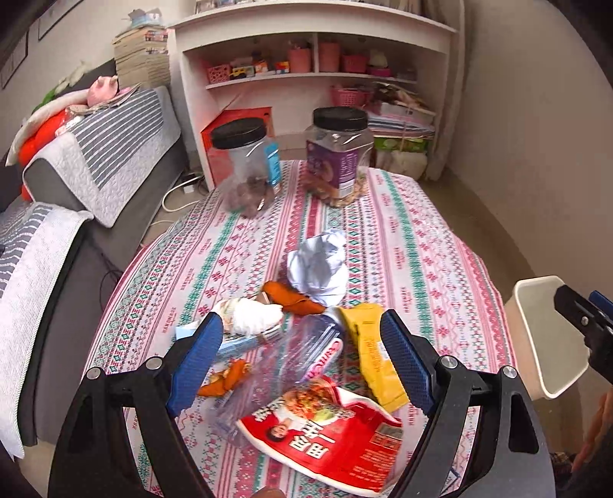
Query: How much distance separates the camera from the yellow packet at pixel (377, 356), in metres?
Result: Its depth is about 0.22 metres.
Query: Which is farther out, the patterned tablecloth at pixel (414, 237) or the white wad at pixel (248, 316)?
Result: I'd go with the patterned tablecloth.
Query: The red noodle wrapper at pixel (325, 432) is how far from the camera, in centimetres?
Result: 15 centimetres.
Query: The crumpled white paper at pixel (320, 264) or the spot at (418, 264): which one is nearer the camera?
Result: The crumpled white paper at pixel (320, 264), it seems.
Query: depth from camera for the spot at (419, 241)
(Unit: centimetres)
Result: It's roughly 35 centimetres from the lens.
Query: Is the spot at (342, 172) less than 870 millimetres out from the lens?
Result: Yep
